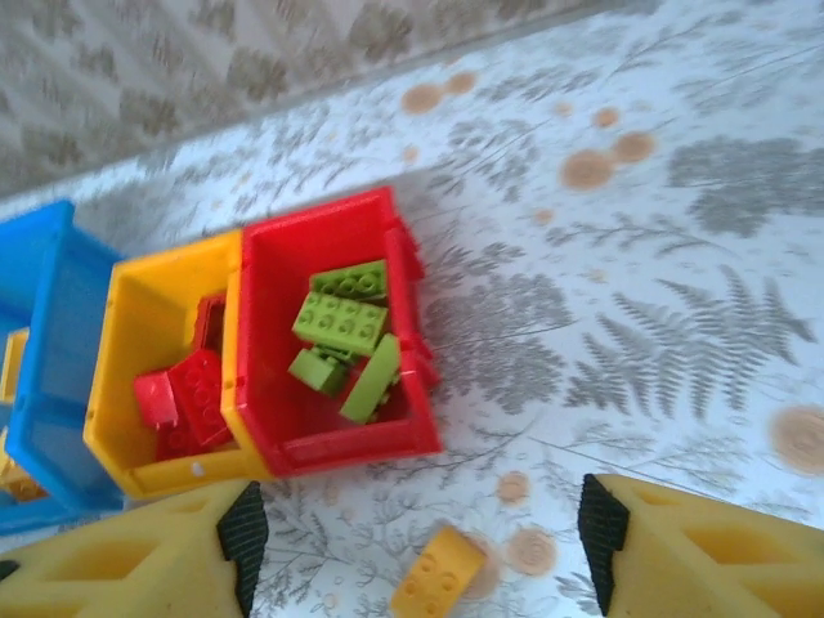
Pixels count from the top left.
Query: In the camera view, which side of the green brick located at column 336, row 322, right or left, faces toward the gripper?
Result: Right
Query: If we cropped this photo down to only its right half, would the blue bin located at column 56, row 269 still be in it?
Result: No
